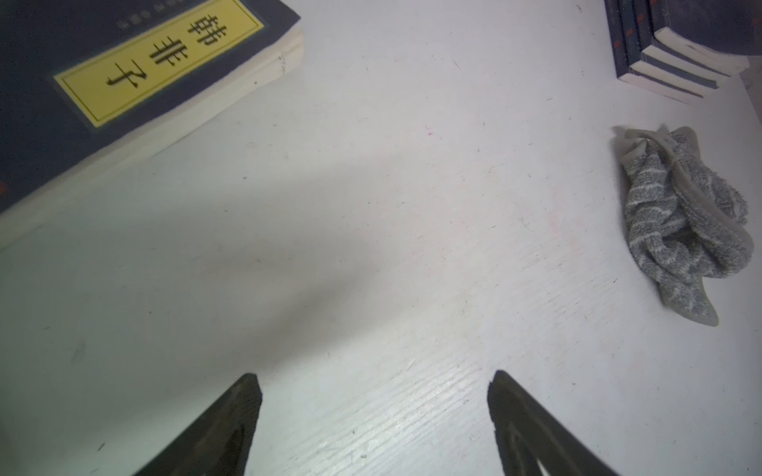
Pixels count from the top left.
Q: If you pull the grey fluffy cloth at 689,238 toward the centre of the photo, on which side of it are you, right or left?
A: left
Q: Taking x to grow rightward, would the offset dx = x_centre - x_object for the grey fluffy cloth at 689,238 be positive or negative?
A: negative
